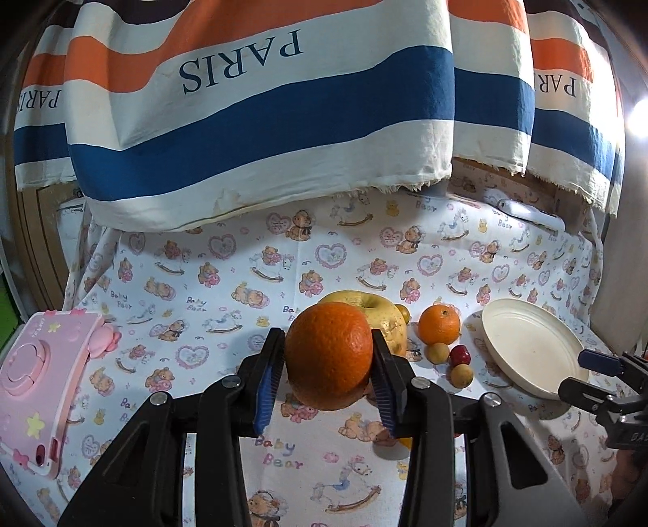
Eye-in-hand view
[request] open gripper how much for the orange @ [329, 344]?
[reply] I'd estimate 3.4 centimeters.
